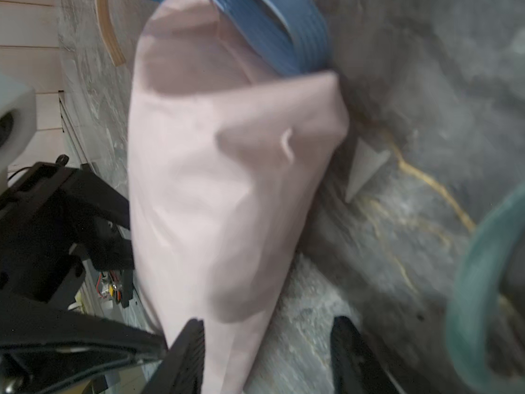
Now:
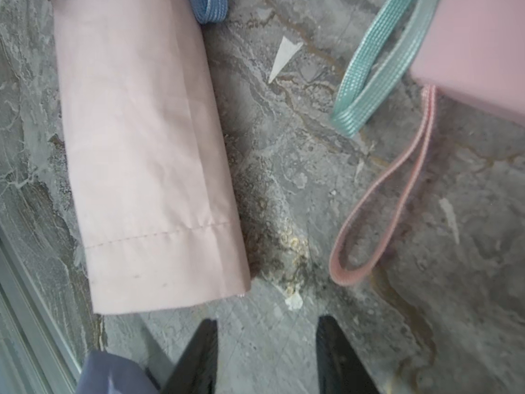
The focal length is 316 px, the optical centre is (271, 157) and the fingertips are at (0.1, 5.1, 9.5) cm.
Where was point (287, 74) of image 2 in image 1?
[372, 195]
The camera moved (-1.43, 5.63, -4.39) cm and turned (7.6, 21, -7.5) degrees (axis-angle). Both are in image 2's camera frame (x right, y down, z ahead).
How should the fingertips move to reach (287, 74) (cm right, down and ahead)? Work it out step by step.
Match in image 1: (372, 195)
Lens distortion: small
With the camera's turn undone = (372, 195) rotated by (-7.6, -21, 7.5) degrees = (246, 241)
Shift in y = 241 - 74 = 167 px
Pixels from centre = 241 - 157 = 84 px
Depth = (focal length * move down - pixels from centre * move ahead) / shift = (316 * 5.63 - 84 * (-4.39)) / 167 = (1779.08 - (-368.76)) / 167 = 2147.84 / 167 = 12.9 cm
Right of the camera ~ 0.7 cm
Down from the camera ~ -3.2 cm
Offset = (right, down, depth) - fingertips = (0.7, -3.2, 12.9) - (0.1, 5.1, 9.5) = (0.6, -8.3, 3.4) cm
Between the fingers? no
